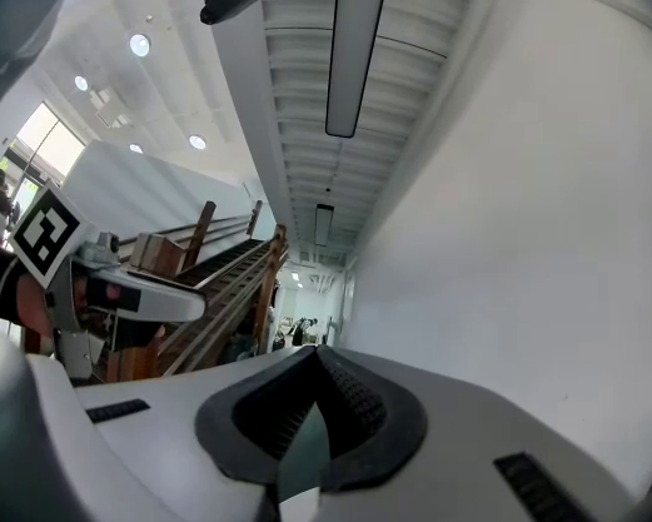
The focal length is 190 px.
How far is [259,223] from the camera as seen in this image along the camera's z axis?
4.463 metres

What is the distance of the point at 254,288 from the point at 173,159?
224.6 cm

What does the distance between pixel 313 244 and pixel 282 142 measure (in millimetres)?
2329

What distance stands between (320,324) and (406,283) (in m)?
2.950

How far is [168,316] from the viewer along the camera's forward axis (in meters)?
0.126

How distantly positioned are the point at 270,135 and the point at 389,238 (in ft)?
4.330

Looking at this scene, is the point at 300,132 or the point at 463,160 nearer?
the point at 463,160

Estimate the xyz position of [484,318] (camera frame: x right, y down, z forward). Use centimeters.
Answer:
(50.6, 18.5, 49.0)

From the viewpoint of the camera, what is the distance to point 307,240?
3.845 meters

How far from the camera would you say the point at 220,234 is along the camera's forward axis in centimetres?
353.6

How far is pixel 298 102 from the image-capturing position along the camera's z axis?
3.785ft

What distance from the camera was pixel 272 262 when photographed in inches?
105.45

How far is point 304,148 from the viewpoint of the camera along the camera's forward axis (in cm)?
161.2

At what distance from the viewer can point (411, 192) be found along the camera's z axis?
1.231 metres

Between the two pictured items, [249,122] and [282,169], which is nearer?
[249,122]

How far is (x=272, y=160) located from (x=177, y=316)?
1.762 metres

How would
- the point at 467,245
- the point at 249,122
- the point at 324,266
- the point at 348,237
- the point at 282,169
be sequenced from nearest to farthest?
the point at 467,245 → the point at 249,122 → the point at 282,169 → the point at 348,237 → the point at 324,266

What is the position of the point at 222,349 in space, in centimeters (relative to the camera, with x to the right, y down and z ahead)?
(-106.3, 92.7, 169.4)

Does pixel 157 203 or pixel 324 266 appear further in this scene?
pixel 324 266

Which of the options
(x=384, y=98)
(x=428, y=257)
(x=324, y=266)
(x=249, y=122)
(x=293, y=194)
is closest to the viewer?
(x=428, y=257)

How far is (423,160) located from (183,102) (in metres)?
2.482

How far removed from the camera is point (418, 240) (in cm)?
105.4

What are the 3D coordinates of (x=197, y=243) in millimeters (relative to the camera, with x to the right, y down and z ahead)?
(-2125, -280, 2724)
